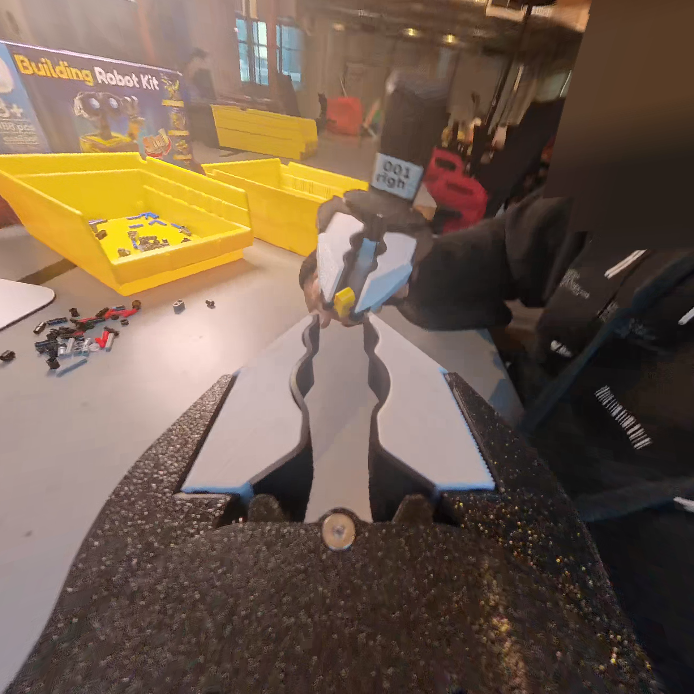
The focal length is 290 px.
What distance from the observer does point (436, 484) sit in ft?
0.21

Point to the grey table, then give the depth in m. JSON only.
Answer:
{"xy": [131, 394], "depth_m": 0.256}

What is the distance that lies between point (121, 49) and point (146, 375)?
61.5 centimetres

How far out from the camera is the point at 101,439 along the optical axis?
0.22m

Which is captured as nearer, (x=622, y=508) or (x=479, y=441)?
(x=479, y=441)

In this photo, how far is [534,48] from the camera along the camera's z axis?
4.04 meters

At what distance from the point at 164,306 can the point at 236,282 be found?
0.10 metres

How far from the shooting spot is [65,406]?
0.24m

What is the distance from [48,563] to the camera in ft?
0.54

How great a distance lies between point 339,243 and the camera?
0.627 ft

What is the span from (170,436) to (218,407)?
0.01 meters

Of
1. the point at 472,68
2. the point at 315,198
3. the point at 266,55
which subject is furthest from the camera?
the point at 472,68

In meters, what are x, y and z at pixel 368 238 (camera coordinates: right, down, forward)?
(0.018, -0.090, 0.241)

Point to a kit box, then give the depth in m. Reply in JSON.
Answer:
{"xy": [97, 105], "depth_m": 0.477}

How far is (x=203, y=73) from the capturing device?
835mm

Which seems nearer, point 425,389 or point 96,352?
point 425,389

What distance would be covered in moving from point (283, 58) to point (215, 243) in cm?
528.6

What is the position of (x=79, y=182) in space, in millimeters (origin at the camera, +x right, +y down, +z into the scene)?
(-436, -268, 475)

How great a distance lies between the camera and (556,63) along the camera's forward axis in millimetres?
4109
